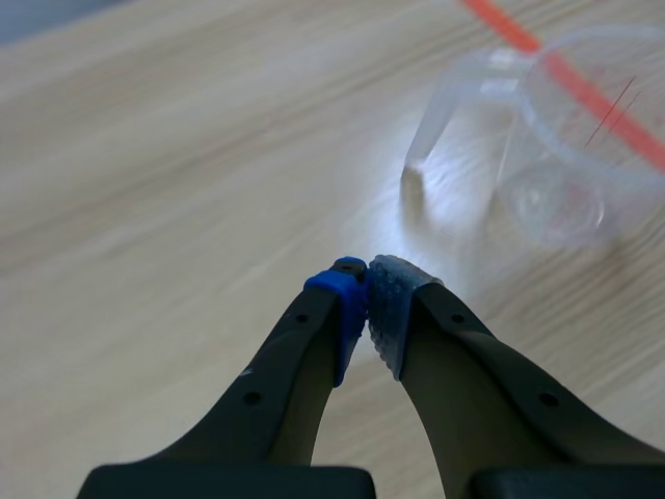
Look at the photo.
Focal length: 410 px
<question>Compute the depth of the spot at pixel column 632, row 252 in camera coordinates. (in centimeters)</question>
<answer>About 23.5cm</answer>
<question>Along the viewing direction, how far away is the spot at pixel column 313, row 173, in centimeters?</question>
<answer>About 26.8cm</answer>
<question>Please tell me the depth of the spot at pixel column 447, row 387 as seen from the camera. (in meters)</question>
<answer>About 0.088m</answer>
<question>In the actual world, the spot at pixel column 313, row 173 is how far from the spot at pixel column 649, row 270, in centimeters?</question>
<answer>About 20.7cm</answer>
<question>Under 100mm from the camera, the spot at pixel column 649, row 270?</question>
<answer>No</answer>
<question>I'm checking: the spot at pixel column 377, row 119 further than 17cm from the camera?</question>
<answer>Yes</answer>
